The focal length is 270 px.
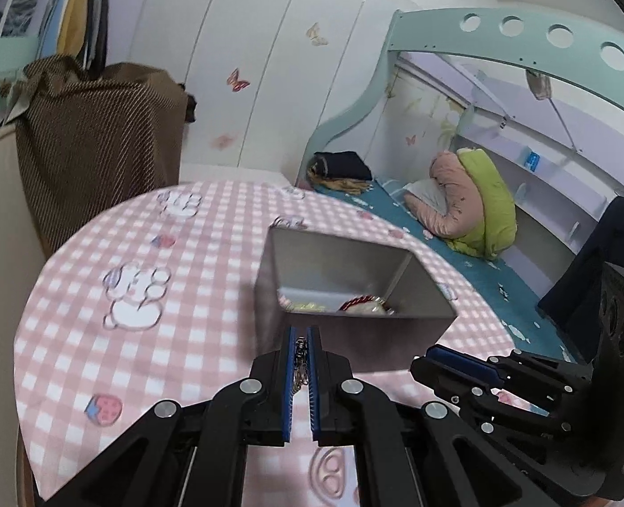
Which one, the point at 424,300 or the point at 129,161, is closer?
the point at 424,300

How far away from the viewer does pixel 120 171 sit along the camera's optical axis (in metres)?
0.58

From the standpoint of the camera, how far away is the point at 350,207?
500 mm

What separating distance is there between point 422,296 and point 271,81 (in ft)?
4.70

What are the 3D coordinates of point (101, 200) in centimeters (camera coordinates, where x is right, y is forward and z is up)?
(-59.5, 59.8, 15.9)

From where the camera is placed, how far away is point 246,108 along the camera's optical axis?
129.5 centimetres

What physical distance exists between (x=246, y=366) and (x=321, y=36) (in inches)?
63.58

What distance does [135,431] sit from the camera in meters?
0.05

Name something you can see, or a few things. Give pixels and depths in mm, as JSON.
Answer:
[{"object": "pink checked tablecloth", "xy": [78, 333], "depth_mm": 139}]

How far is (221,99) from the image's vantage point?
1216 millimetres

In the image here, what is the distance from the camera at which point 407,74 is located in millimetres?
1426

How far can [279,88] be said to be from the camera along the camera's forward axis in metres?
1.29

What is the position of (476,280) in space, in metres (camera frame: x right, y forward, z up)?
(0.783, 1.130, -0.118)

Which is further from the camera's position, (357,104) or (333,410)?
(357,104)

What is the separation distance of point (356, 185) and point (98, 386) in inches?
58.66

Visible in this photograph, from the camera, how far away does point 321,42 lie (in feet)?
3.87

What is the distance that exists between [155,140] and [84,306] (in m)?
0.65
